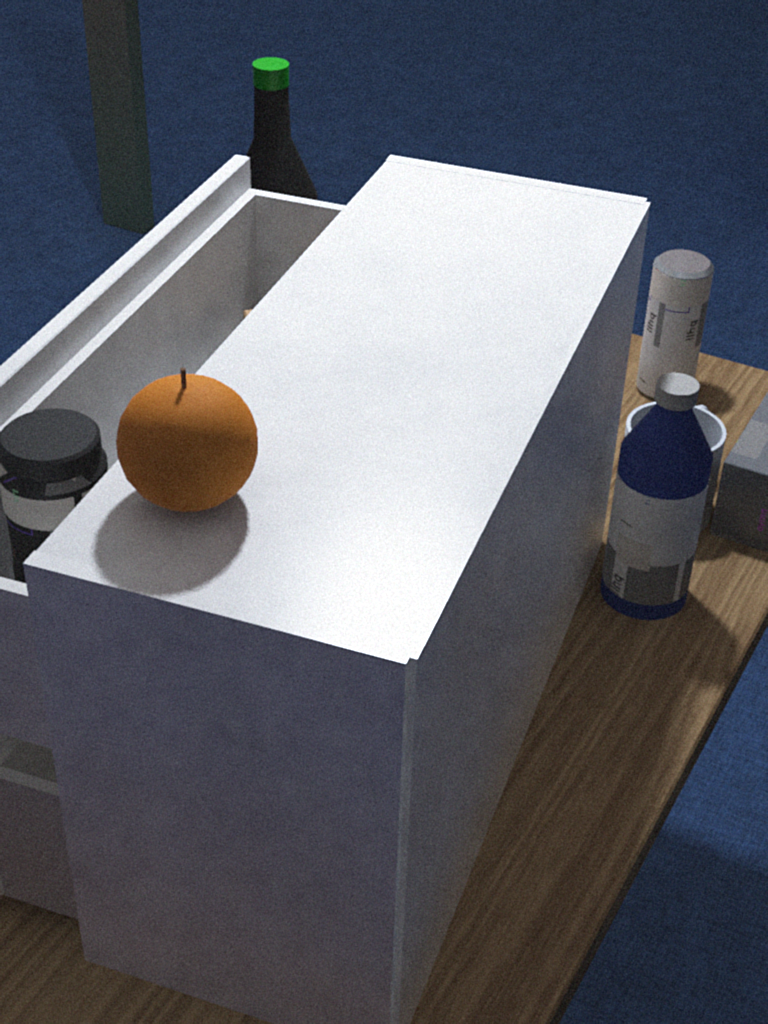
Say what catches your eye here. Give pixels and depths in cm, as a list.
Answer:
- bottle (657, 505): 106.6 cm

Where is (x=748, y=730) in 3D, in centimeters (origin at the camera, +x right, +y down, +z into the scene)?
(50.9, 30.5, 207.1)

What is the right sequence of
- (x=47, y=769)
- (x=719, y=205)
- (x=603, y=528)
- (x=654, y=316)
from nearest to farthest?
(x=47, y=769) → (x=603, y=528) → (x=654, y=316) → (x=719, y=205)

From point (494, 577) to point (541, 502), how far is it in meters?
0.105

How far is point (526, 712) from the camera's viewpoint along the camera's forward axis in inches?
39.75

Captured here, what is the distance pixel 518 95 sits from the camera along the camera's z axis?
397.0 cm

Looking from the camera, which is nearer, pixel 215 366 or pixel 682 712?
pixel 215 366

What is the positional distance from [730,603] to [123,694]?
0.582m

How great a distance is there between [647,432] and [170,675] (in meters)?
0.475

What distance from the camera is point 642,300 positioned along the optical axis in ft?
10.067

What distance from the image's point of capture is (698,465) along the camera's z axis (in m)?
1.055

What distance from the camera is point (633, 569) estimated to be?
3.630ft

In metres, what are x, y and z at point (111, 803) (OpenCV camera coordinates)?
(-0.143, 0.153, 0.776)

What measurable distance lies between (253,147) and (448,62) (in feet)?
10.071

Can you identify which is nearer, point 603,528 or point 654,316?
point 603,528

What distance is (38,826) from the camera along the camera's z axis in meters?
0.842

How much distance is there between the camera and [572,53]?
13.909 ft

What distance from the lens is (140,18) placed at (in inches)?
172.86
